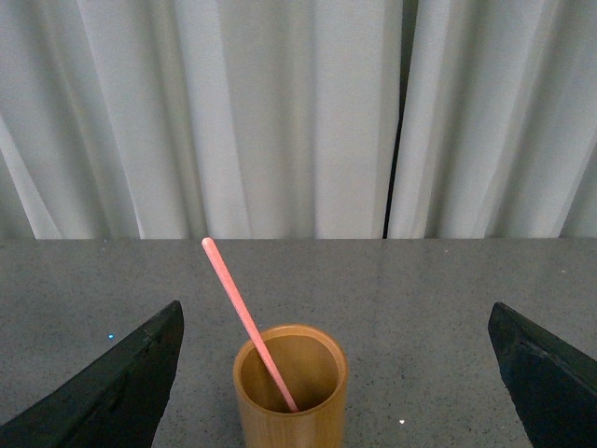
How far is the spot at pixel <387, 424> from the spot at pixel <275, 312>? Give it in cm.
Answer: Looks like 20.2 centimeters.
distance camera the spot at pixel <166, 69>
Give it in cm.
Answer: The depth is 54.9 centimeters.
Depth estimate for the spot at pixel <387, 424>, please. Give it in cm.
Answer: It's 36.3 centimeters away.
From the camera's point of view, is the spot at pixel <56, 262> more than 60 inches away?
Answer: no
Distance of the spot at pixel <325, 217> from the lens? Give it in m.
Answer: 0.656 meters or so.
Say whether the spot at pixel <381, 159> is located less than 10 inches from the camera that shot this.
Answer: no
